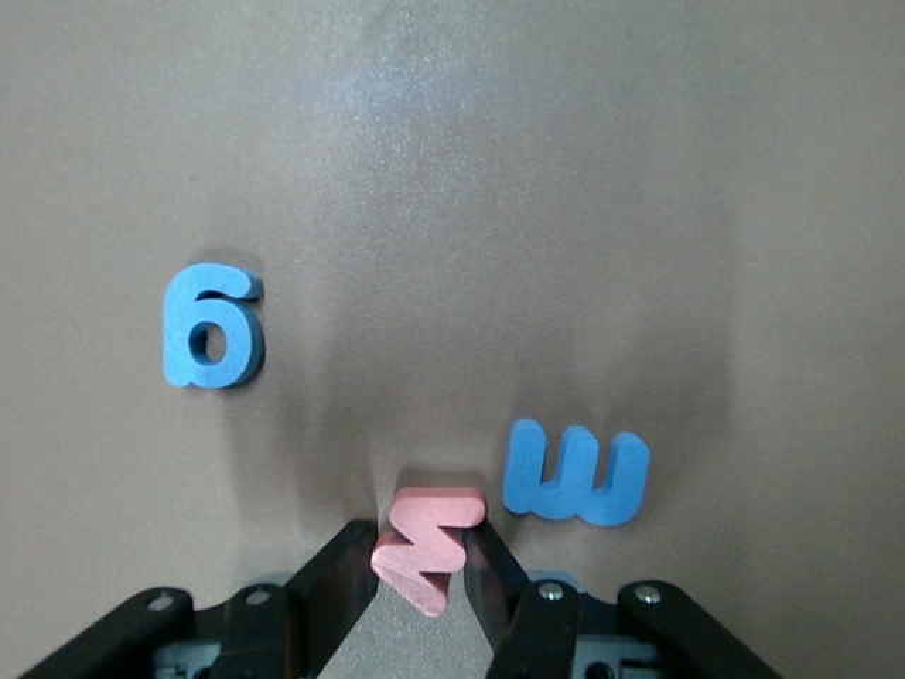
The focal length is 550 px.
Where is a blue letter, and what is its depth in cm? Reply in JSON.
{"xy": [202, 293], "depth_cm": 14.2}
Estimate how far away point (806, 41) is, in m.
0.140
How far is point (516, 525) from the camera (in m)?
0.152
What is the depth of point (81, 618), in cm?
15.8
